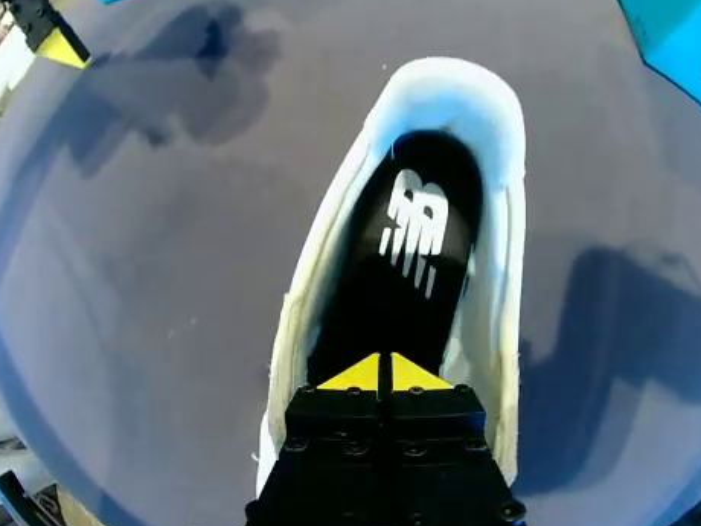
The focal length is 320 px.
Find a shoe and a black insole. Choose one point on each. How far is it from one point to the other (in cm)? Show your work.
Shoe: at (407, 270), depth ≈ 13.0 cm
Black insole: at (412, 237), depth ≈ 13.1 cm
Difference across the image ≈ 1.4 cm
Depth difference = 13.1 - 13.0 = 0.1 cm
Distance = √(difference across the image² + depth difference²) = √(1.4² + 0.1²) = 1.4 cm
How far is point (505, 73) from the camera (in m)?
0.218
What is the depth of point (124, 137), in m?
0.199
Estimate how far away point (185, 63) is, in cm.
21.5
